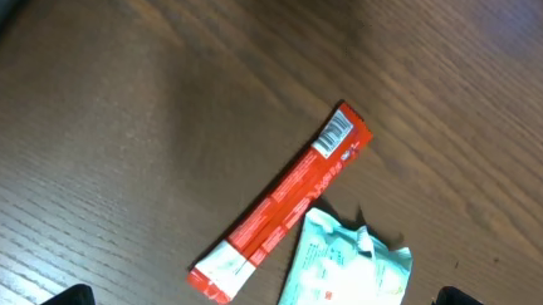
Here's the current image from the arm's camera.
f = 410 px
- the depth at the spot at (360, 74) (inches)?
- Somewhere near 11.5 inches.
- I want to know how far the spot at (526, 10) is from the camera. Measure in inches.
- 13.3 inches or so.
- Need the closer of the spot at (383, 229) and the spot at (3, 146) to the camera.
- Looks like the spot at (3, 146).
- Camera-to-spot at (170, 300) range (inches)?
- 9.9 inches from the camera.
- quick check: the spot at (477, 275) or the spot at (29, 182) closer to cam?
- The spot at (29, 182) is nearer the lens.
